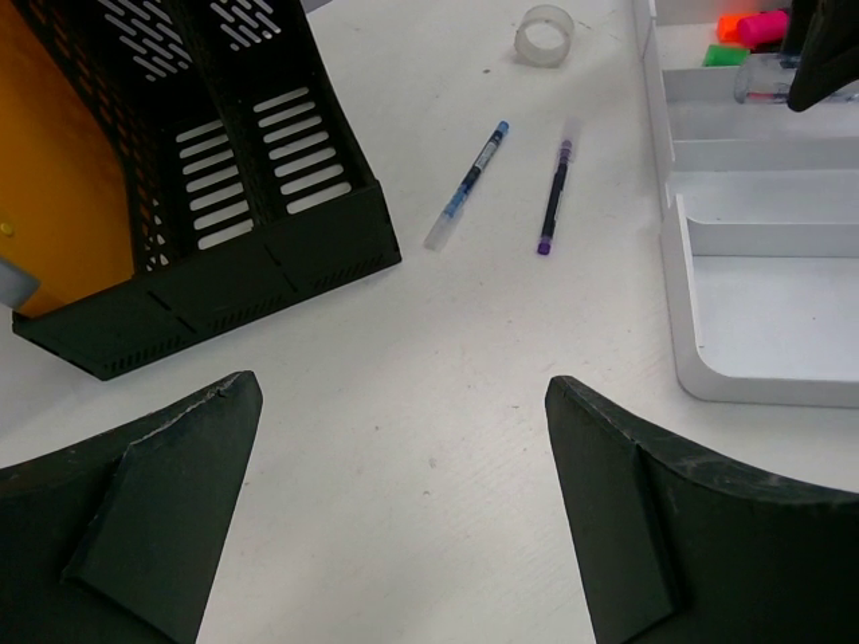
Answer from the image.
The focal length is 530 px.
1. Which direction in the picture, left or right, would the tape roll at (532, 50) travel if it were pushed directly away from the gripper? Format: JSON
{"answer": "right"}
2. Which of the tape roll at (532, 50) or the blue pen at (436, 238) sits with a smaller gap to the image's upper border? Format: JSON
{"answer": "the tape roll"}
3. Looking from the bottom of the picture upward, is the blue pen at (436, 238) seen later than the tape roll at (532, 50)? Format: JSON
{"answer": "no"}
